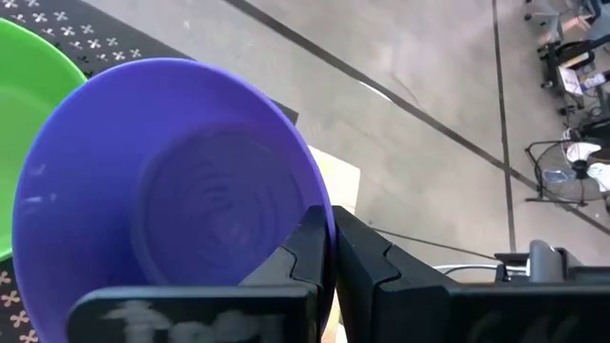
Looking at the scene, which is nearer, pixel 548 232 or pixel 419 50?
pixel 419 50

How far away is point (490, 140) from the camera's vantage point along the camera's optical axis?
2.482m

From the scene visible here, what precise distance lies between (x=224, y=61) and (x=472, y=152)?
1886mm

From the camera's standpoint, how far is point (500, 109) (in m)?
2.708

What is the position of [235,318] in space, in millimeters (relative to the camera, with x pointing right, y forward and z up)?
(-7, 34, -16)

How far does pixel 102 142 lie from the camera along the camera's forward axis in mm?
123

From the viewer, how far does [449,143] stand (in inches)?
86.57

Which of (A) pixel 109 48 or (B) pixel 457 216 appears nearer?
(A) pixel 109 48

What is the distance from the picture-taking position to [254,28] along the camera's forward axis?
160.4 cm

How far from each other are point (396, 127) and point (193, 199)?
6.382 ft

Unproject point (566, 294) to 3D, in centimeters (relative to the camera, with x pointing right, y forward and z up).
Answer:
(3.0, 3.5, -1.4)

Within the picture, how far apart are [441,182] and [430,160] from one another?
0.534 ft

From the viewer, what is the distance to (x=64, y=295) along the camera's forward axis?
11.3 centimetres

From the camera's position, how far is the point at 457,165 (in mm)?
2173

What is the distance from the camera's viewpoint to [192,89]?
0.118 m

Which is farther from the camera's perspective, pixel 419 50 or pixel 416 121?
pixel 419 50

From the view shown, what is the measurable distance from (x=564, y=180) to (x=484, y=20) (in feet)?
5.531
